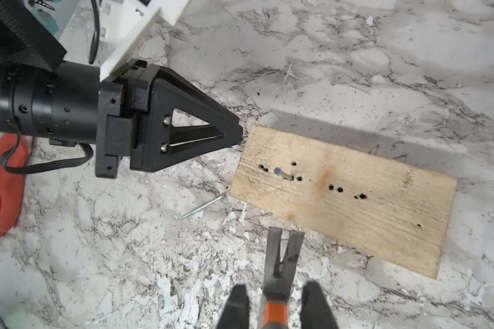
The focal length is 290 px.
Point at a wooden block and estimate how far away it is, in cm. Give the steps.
Position in the image: (369, 200)
Endpoints: (241, 158), (446, 229)
Size in pixels = √((446 − 241)² + (229 − 158)²) = 217 px
Real size ≈ 19.5 cm
Distance from the camera = focal length × real size / size in pixels = 290 × 19.5 / 217 = 26.1 cm
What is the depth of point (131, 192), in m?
0.408
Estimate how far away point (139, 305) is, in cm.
35.6
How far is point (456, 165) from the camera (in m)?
0.272
